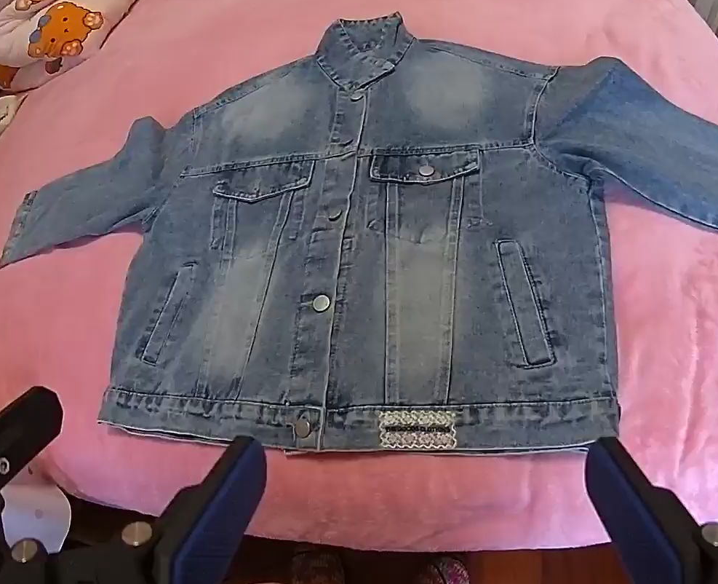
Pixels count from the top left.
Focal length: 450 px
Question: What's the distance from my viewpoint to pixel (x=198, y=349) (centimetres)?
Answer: Somewhere near 42.9 cm.

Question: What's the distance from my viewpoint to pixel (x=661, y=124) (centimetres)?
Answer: Somewhere near 41.5 cm.

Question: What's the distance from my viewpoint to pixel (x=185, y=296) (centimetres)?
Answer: Somewhere near 46.5 cm.

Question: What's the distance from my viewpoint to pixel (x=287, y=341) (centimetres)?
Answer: Somewhere near 40.4 cm.

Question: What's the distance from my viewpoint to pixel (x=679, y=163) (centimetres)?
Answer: Somewhere near 38.5 cm.

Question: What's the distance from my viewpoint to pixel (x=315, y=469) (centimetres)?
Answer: Somewhere near 35.5 cm.

